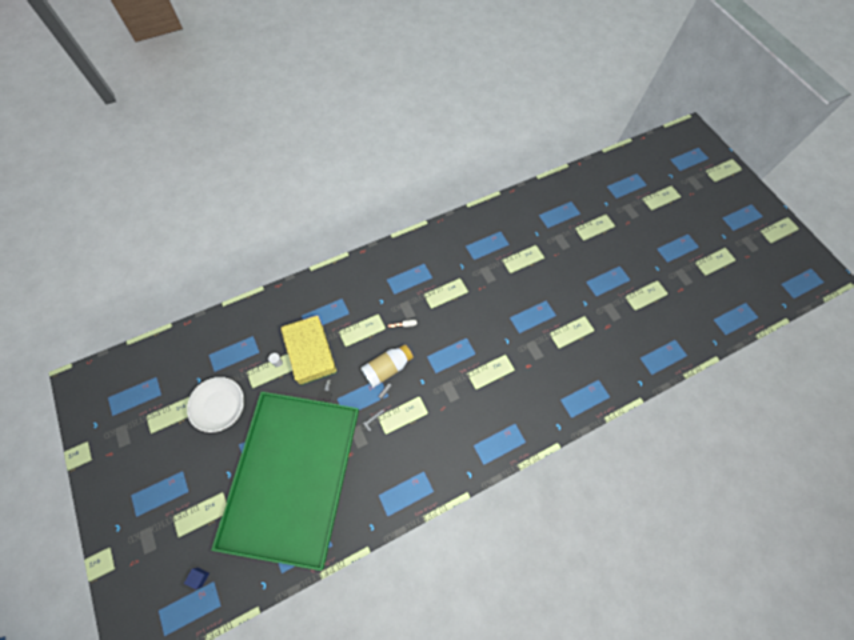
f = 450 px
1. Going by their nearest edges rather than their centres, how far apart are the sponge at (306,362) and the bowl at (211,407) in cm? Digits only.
9.8
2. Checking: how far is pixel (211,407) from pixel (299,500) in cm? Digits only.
23.9
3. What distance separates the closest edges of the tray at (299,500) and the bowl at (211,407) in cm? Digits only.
2.2
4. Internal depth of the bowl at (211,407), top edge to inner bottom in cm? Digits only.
2.1
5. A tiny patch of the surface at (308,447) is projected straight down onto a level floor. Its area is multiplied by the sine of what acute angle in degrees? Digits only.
90
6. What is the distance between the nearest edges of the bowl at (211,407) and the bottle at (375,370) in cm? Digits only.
21.7
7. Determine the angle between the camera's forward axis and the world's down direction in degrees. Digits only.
23
